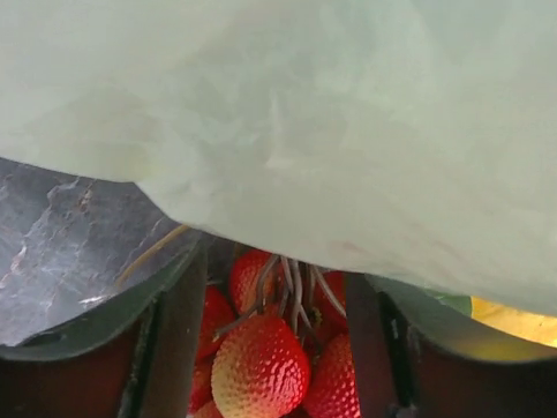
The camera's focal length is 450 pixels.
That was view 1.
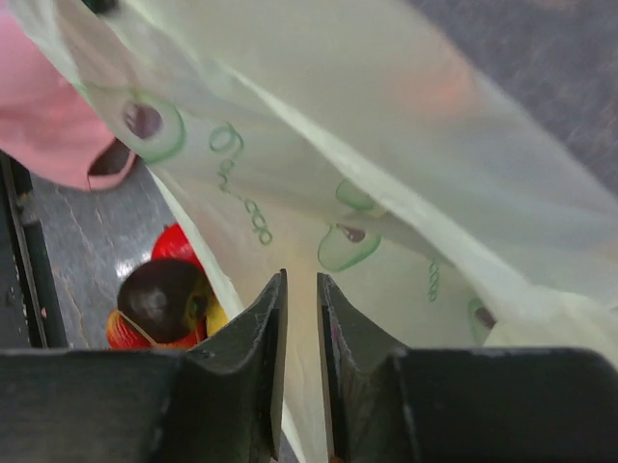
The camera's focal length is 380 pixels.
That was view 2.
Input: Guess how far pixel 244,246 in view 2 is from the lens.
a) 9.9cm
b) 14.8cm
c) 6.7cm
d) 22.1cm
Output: d
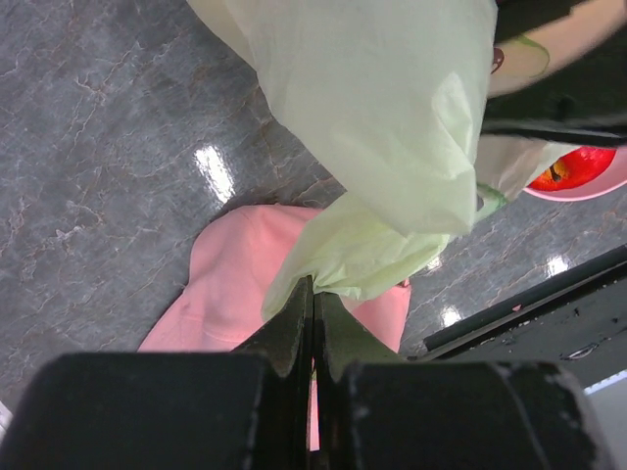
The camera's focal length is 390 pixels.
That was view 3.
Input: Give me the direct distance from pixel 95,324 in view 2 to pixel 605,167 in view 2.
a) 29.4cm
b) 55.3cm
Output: b
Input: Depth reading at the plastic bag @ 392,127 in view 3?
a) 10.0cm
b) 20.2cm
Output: a
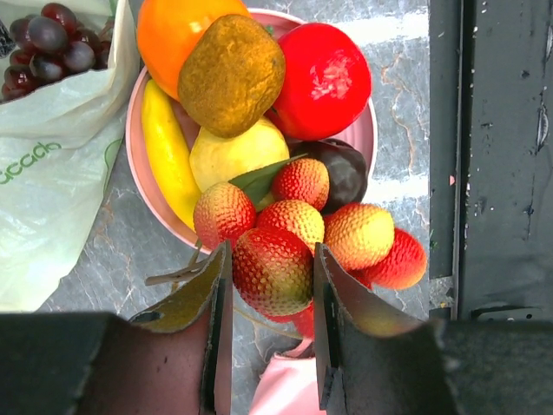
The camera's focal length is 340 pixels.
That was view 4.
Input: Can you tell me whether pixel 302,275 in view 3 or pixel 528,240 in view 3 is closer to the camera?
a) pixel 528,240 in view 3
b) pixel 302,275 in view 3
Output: b
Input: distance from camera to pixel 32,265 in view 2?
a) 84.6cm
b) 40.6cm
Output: b
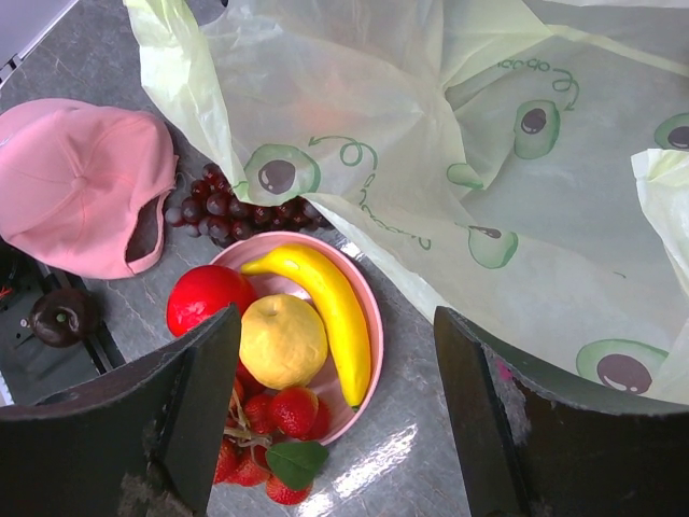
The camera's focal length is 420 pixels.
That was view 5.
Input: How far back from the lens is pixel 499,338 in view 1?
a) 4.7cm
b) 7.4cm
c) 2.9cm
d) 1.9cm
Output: b
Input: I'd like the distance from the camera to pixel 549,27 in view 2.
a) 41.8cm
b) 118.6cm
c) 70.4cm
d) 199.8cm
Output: a
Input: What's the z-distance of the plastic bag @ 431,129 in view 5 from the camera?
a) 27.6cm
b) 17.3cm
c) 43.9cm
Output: a
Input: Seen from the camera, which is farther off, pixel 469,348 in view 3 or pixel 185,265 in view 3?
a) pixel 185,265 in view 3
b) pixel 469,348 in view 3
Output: b
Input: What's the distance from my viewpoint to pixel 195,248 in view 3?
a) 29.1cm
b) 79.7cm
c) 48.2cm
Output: a
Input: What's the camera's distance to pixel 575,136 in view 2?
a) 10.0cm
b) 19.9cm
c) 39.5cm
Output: c
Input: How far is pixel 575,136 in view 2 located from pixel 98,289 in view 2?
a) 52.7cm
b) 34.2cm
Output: a
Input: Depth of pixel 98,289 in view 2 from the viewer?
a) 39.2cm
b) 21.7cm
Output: a
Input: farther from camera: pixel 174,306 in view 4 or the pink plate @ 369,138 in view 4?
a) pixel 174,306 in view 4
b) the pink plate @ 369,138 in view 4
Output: b
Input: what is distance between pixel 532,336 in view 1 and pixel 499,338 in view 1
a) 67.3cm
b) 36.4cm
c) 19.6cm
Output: c
